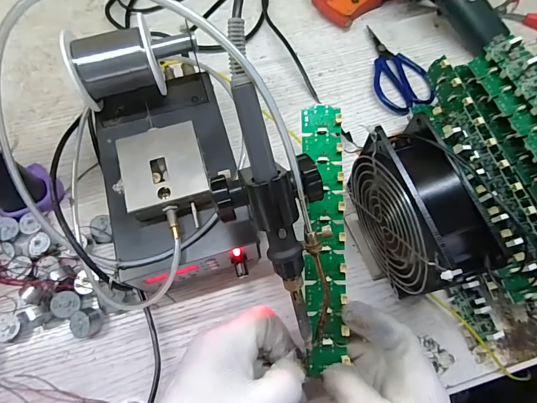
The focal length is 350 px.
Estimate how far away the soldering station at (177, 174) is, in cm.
32.5
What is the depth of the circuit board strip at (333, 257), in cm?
26.3
